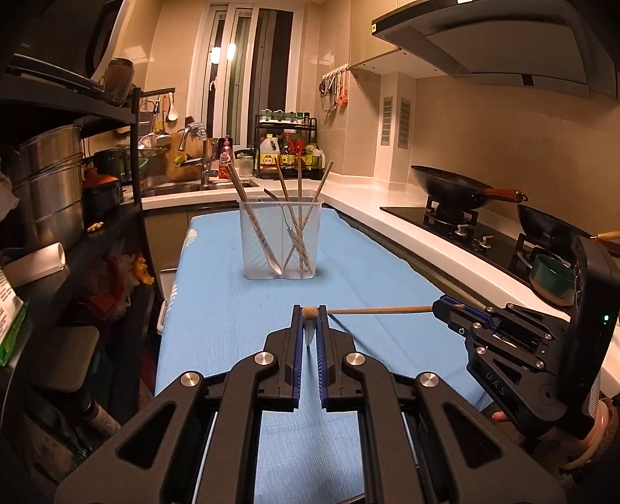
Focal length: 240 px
Operator: How much distance separates the camera from the spot at 285,230?
Robot: 43.5 cm
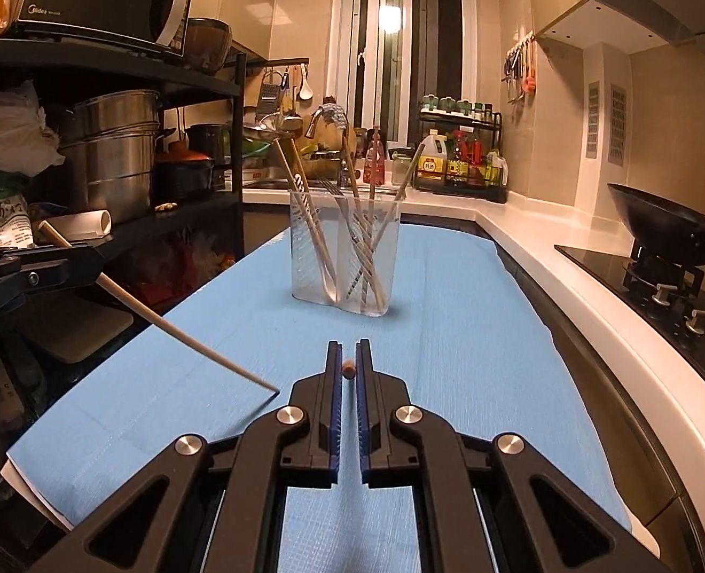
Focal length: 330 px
Operator: How much distance separates the camera from the spot at 421,201?
Robot: 109.8 cm
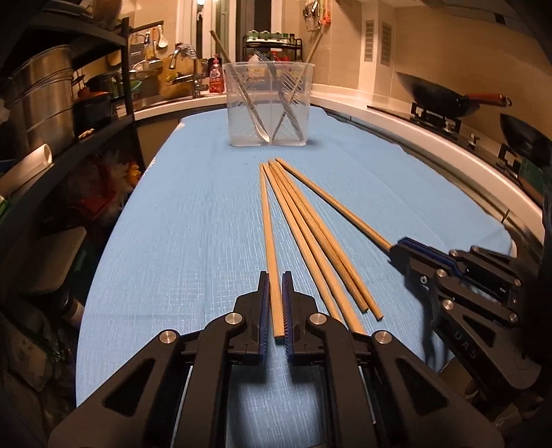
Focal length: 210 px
Operator: How much distance separates the camera from the spot at 141,209?
Robot: 20.1 cm
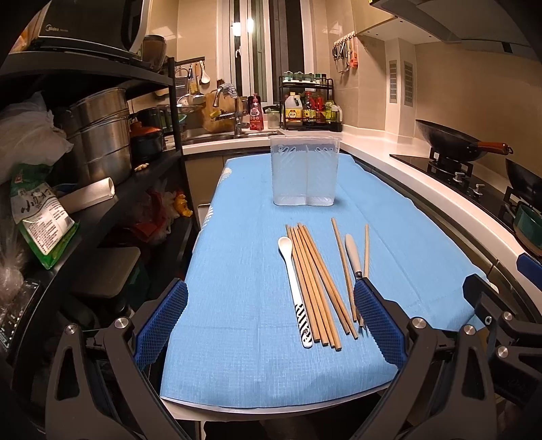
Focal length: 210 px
Operator: How much distance separates the camera from the spot at 283,52?
Robot: 127.6 cm
